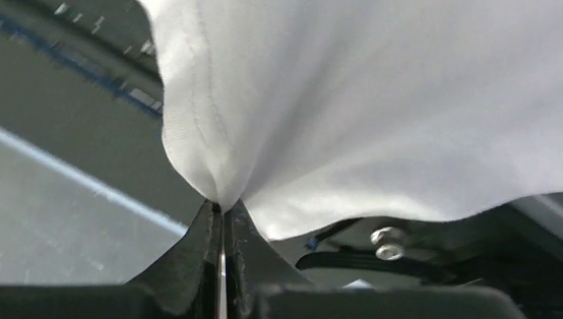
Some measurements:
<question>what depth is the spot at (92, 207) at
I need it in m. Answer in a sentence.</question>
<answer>Along the camera's viewing axis, the spot at (92, 207) is 0.215m out.</answer>
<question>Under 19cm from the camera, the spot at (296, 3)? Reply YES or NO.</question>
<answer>YES</answer>
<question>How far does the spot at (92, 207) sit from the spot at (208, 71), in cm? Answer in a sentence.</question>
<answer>The real-world distance between the spot at (208, 71) and the spot at (92, 207) is approximately 12.2cm.</answer>
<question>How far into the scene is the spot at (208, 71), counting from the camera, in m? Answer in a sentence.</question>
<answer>Along the camera's viewing axis, the spot at (208, 71) is 0.133m out.</answer>
